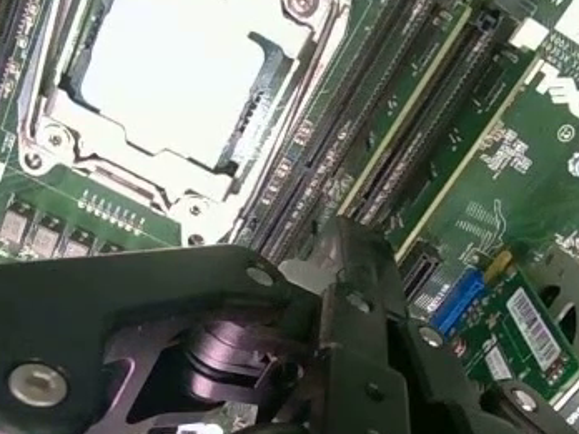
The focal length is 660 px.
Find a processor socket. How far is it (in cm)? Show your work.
Position in the image: (195, 40)
Edges: (54, 29), (302, 106)
Apparent span = sqrt((302 - 54)^2 + (106 - 29)^2) = 260 px
True span ≈ 7.3 cm
Depth = focal length * true span / apparent span = 660 * 7.3 / 260 = 18.5 cm
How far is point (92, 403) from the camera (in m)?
0.074
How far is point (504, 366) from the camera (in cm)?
18.2
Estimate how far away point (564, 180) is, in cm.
20.6
